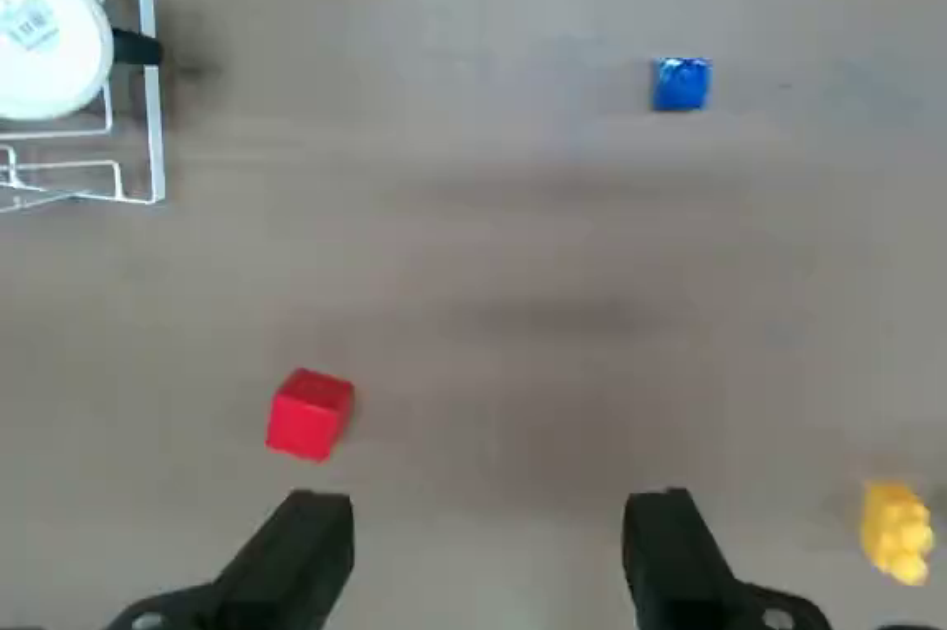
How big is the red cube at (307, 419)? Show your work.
True size ≈ 6.8 cm
Edges: (297, 456), (321, 374)
Apparent size = √((321 − 297)² + (456 − 374)²) = 85 px
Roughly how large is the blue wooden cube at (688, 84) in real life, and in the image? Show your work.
True size ≈ 3.5 cm
Edges: (654, 84), (708, 84)
Apparent size = 708 − 654 = 54 px
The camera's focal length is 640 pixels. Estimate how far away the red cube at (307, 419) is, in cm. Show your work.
Depth = focal length × true size ÷ apparent size = 640 × 6.8 ÷ 85 = 51.2 cm
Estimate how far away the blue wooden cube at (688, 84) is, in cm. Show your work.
Depth = focal length × true size ÷ apparent size = 640 × 3.5 ÷ 54 = 41.5 cm
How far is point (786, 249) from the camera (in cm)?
48.6
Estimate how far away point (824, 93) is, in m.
0.450
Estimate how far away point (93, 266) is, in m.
0.501
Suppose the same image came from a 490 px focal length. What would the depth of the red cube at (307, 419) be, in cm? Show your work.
Depth = focal length × true size ÷ apparent size = 490 × 6.8 ÷ 85 = 39.2 cm
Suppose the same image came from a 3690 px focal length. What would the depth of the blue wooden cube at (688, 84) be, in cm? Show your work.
Depth = focal length × true size ÷ apparent size = 3690 × 3.5 ÷ 54 = 239.2 cm
